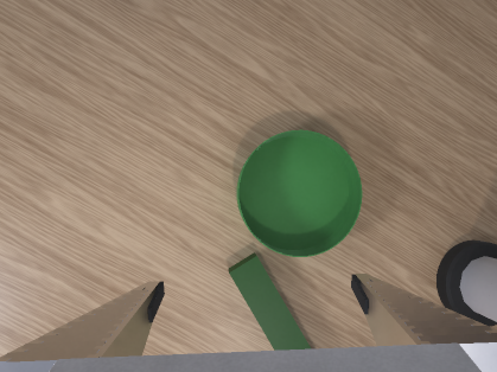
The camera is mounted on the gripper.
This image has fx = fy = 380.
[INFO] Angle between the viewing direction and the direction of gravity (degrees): 6
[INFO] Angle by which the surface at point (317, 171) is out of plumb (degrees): 90
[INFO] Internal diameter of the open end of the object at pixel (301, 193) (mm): 120
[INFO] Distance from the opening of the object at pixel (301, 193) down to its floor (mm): 32
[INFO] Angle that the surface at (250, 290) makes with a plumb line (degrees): 90
